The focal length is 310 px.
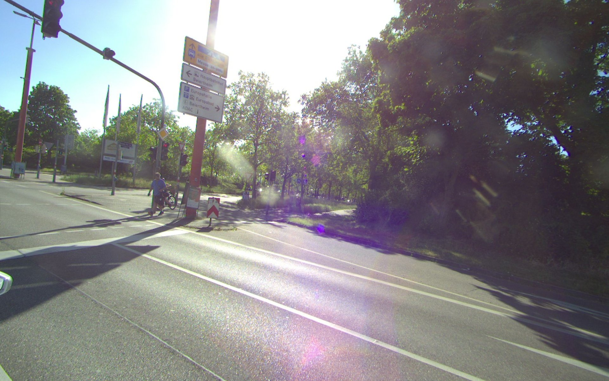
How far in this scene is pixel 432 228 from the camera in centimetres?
1374

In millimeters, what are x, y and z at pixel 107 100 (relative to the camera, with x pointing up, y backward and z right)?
(10059, -33149, -20977)

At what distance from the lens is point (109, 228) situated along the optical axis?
29.2ft

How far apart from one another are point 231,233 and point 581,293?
1024 centimetres

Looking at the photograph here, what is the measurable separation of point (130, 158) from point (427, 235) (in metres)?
33.8

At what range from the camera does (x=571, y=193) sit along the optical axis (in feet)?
43.4

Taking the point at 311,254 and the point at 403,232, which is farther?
the point at 403,232

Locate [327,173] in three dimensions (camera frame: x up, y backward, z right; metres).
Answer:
(2.32, -29.99, 2.07)

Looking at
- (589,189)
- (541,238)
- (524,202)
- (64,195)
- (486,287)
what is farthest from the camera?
(64,195)

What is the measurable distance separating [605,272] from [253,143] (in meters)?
33.3

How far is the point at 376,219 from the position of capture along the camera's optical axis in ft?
55.2

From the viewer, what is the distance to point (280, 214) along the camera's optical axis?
76.0 feet

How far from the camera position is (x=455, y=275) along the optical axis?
873 cm

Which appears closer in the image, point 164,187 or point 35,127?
point 164,187

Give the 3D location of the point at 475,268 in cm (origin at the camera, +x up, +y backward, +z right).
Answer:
(-208, -975, 529)

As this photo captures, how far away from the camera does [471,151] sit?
11842 mm

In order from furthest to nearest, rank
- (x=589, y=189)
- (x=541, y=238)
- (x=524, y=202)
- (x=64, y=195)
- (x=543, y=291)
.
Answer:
(x=64, y=195)
(x=524, y=202)
(x=589, y=189)
(x=541, y=238)
(x=543, y=291)

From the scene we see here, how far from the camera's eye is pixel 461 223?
1342cm

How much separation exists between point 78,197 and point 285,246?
12964mm

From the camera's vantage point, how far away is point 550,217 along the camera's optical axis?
38.4 ft

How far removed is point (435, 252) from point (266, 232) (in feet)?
21.0

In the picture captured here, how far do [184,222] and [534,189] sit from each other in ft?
49.2

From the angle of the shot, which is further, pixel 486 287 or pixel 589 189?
pixel 589 189
